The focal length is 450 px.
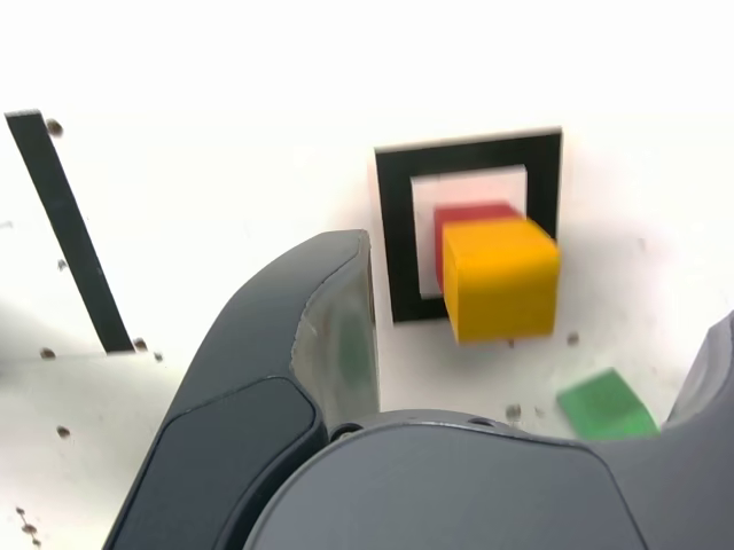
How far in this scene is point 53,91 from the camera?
228 millimetres

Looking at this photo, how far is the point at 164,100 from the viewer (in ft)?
0.749

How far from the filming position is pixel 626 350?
281 mm

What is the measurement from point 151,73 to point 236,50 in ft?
0.149

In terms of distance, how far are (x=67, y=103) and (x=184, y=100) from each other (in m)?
0.062

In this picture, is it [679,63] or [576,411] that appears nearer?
[679,63]

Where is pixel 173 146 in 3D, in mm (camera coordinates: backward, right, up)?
(-237, -101, 69)

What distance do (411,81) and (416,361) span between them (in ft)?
0.544

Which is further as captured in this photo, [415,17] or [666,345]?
[666,345]

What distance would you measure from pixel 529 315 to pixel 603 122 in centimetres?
11.9

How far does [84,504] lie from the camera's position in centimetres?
34.9

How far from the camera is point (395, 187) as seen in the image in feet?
0.799

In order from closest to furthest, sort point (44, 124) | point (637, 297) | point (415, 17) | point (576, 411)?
point (415, 17), point (44, 124), point (637, 297), point (576, 411)

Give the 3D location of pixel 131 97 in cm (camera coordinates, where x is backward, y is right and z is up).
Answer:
(-22.8, -11.9, 9.1)

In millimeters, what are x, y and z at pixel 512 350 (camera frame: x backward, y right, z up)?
(-283, 94, -47)

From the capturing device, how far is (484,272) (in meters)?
0.175

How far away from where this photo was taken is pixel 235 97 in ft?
0.746

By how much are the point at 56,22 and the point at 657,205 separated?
32.3 cm

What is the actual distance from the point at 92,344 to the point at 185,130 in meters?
0.156

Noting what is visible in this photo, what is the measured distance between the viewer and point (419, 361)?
0.945 ft

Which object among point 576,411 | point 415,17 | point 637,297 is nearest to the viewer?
point 415,17

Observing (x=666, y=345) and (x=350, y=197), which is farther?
(x=666, y=345)

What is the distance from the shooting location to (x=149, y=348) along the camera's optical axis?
289 mm
